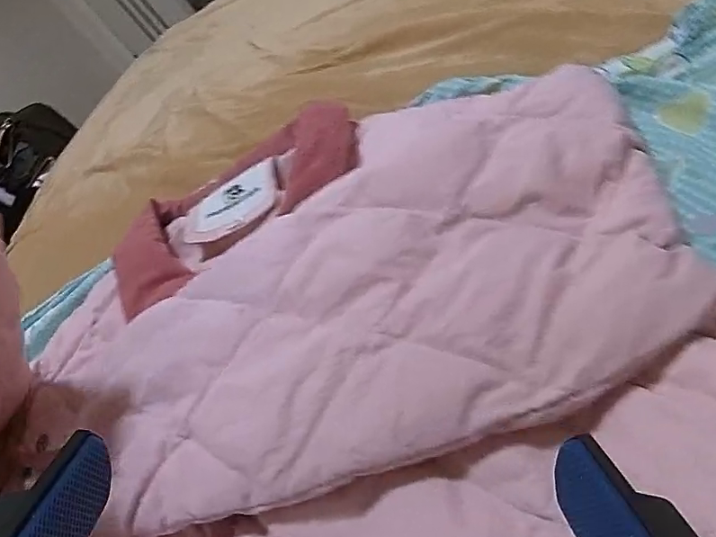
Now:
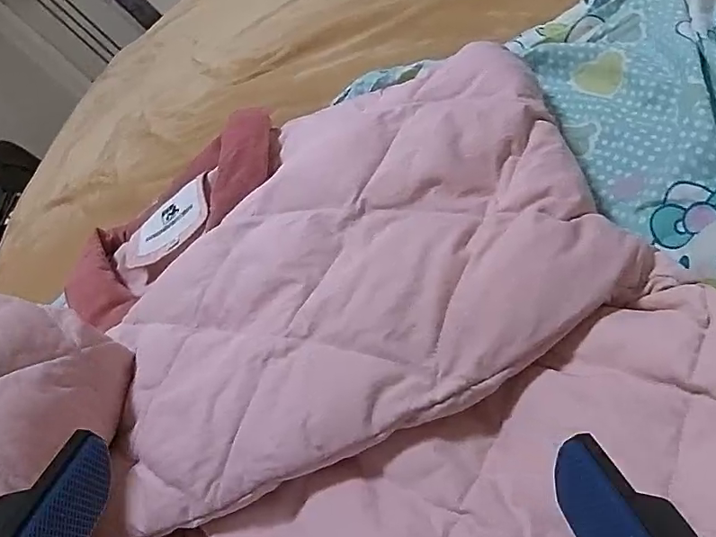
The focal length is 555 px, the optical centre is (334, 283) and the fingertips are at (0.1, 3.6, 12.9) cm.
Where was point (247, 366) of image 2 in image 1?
[335, 358]
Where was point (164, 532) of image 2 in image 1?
[217, 517]
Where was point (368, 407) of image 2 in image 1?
[464, 409]
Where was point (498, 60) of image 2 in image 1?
[596, 86]
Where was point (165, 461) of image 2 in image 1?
[230, 445]
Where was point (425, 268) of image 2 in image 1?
[528, 280]
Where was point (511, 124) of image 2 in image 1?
[610, 150]
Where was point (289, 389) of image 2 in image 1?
[380, 385]
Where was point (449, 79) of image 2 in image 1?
[548, 98]
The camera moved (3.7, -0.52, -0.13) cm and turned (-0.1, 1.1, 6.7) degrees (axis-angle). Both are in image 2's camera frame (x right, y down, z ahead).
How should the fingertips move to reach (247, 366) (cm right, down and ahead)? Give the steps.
Match in image 1: (335, 358)
Lens distortion: small
Corrected for the turn = (335, 358) rotated by (0.1, -1.1, -6.7) degrees = (333, 357)
Disparity in x = 333 - 247 = 86 px
Pixels from centre = 333 - 334 = -1 px
Depth = (focal length * move right - pixels from centre * move ahead) / disparity = (555 * 3.7 - (-1) * (-0.13)) / 86 = (2053.5 - 0.13) / 86 = 2053.37 / 86 = 23.9 cm
Right of the camera = (x - centre x) * depth / focal length = (247 - 334) * 23.9 / 555 = -3.7 cm
Down from the camera = (y - centre y) * depth / focal length = (366 - 283) * 23.9 / 555 = 3.6 cm
Offset = (right, down, depth) - fingertips = (-3.7, 3.6, 23.9) - (0.1, 3.6, 12.9) = (-3.8, 0.0, 11.0) cm
Would the fingertips close on that exact spot? no
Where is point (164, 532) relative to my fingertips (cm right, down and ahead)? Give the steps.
Match in image 1: (217, 517)
Lens distortion: too large to triangulate
Estimated depth: about 24.2 cm
Right of the camera: about -8.3 cm
Down from the camera: about 12.2 cm
Offset = (right, down, depth) - fingertips = (-8.3, 12.2, 24.2) - (0.1, 3.6, 12.9) = (-8.4, 8.6, 11.3) cm
Would the fingertips close on that exact spot? no
